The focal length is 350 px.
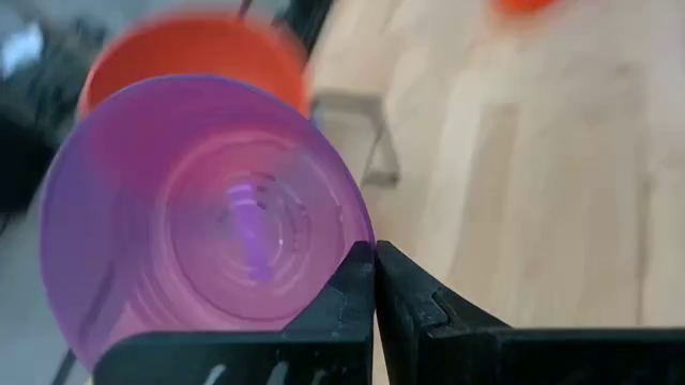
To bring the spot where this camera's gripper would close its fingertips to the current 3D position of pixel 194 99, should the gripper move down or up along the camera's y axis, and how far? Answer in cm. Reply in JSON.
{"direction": "up", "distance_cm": 5.5}

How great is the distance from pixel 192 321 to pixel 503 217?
1.251 ft

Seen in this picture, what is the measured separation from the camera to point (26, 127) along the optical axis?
1.911m

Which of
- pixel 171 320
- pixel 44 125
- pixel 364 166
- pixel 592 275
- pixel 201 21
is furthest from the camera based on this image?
pixel 44 125

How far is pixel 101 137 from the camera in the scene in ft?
0.407

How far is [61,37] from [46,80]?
34.9 centimetres

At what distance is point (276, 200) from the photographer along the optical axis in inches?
5.90

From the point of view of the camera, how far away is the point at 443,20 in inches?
22.26

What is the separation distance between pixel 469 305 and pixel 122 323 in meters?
0.135

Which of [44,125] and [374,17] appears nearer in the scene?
[374,17]

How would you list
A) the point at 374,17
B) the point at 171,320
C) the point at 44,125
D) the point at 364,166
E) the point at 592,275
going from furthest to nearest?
1. the point at 44,125
2. the point at 374,17
3. the point at 592,275
4. the point at 364,166
5. the point at 171,320

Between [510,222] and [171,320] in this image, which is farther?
[510,222]

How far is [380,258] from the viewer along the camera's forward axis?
8.7 cm

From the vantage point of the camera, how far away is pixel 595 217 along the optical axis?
397 millimetres

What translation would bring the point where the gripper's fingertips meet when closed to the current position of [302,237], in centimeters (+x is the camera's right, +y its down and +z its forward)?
(-2.8, -0.1, 3.8)

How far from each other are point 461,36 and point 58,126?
2.499m

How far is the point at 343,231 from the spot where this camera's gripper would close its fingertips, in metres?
0.034

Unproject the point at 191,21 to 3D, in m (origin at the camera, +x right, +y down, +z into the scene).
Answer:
(-0.110, -0.124, 0.244)

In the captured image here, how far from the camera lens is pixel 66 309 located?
0.125 meters

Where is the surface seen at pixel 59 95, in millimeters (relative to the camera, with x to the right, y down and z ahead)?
(-1850, -648, 2217)

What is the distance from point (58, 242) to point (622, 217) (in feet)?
1.628

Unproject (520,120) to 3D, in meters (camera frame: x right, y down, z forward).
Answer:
(0.237, -0.102, 0.466)

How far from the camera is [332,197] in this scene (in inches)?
5.63

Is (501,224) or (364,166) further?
(501,224)

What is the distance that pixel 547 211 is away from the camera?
1.355ft

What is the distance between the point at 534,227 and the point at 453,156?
0.135 m

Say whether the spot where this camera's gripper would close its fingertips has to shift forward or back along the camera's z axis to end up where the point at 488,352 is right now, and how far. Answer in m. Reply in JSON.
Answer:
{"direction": "back", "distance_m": 0.071}
